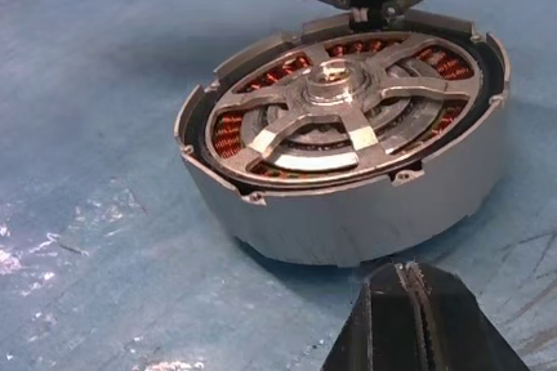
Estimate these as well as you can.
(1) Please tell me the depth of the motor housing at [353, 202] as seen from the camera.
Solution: 5 in.
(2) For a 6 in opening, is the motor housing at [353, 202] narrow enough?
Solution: Yes.
